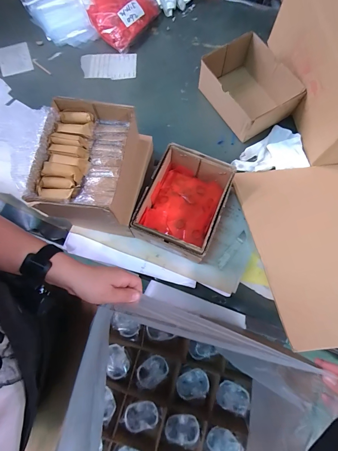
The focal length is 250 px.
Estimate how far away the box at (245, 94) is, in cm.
61.3
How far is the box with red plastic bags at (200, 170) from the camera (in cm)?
53.4
